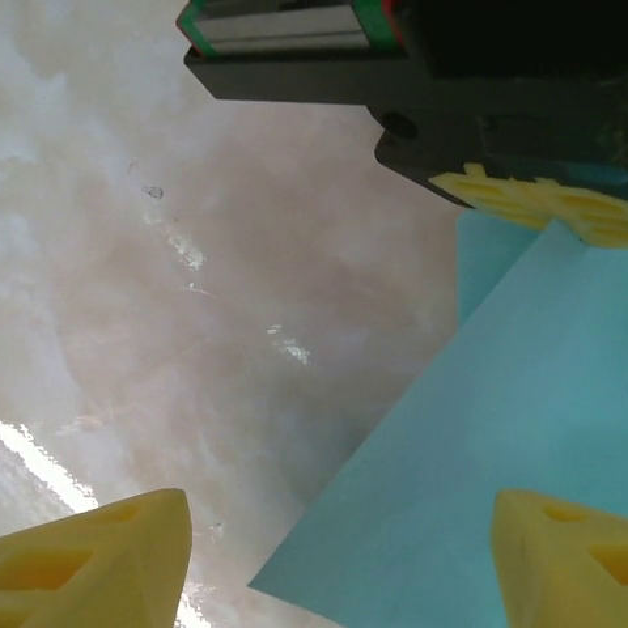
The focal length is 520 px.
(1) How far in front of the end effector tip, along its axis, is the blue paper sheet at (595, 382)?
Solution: Looking down the gripper's axis, the fingertips are behind the blue paper sheet at (595, 382) by 4.7 cm.
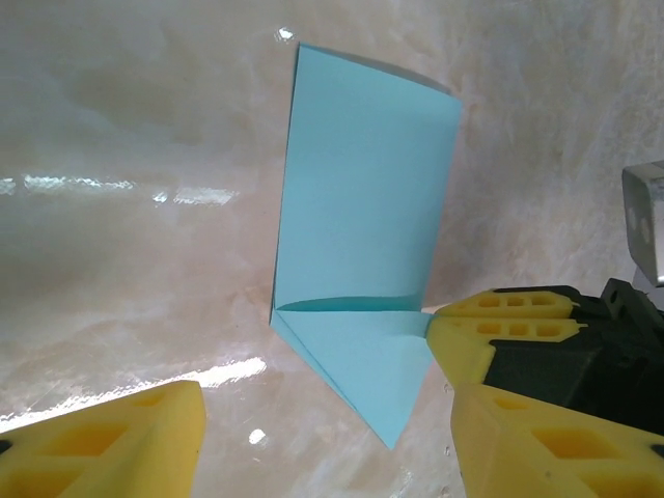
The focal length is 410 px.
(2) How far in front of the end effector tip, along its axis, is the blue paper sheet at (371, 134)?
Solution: Looking down the gripper's axis, the fingertips are behind the blue paper sheet by 10.4 cm.
